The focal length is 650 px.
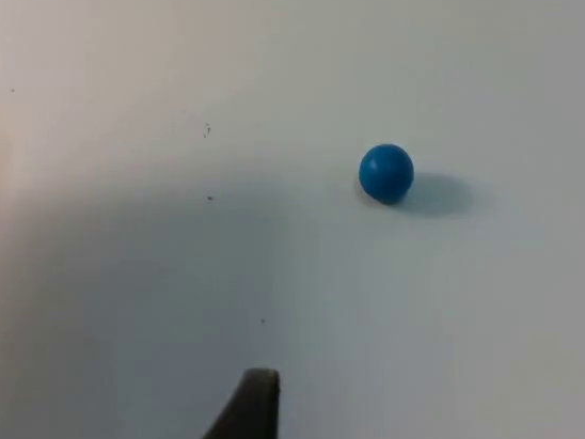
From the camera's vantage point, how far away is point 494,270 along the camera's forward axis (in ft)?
1.568

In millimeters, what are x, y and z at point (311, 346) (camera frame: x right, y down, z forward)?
(13, 88, 448)

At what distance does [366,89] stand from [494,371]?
0.939 feet

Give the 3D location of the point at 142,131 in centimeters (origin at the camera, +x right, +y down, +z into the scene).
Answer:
(-13.2, -7.7, 58.0)

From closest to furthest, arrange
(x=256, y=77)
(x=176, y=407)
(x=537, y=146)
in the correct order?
(x=176, y=407)
(x=537, y=146)
(x=256, y=77)

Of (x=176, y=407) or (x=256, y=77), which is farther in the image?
(x=256, y=77)

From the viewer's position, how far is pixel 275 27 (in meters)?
0.659

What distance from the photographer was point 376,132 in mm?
567

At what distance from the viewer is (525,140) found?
1.815ft

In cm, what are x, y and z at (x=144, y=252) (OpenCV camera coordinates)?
(-11.4, 2.6, 50.2)

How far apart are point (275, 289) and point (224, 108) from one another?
0.198 m

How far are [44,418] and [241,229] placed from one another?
0.630ft

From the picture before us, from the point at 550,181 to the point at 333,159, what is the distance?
0.176 m

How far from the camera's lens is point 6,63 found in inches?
25.35

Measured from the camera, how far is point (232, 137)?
572 mm

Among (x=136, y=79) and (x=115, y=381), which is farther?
(x=136, y=79)

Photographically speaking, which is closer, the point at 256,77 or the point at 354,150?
the point at 354,150

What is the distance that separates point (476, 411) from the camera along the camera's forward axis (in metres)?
0.416

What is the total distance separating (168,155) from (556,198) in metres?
0.321

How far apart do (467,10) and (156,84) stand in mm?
316

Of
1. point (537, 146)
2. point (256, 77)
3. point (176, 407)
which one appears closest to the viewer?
point (176, 407)

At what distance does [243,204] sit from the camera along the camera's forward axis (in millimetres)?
526

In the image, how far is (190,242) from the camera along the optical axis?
1.658ft
